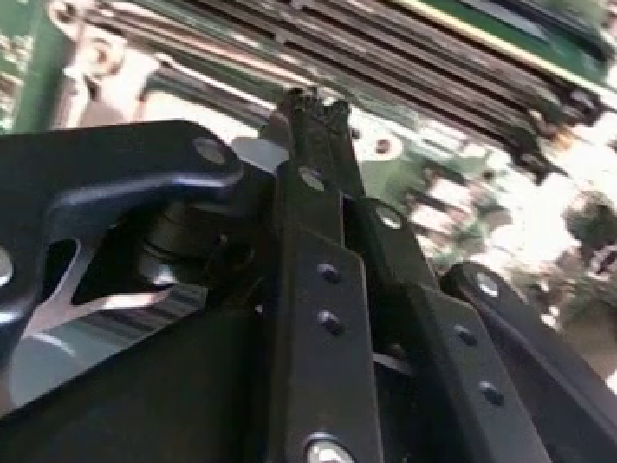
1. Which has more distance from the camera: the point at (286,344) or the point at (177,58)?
Between the point at (177,58) and the point at (286,344), the more distant from the lens is the point at (177,58).
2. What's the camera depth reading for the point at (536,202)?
The distance between the lens and the point at (536,202) is 0.207 m.
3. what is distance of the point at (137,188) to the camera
From where the picture was taken, the point at (137,188) is about 0.097 m away.
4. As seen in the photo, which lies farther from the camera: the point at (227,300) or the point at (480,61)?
Between the point at (227,300) and the point at (480,61), the one lying at greater depth is the point at (480,61).
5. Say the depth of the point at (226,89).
The camera sees the point at (226,89) at a depth of 0.179 m.
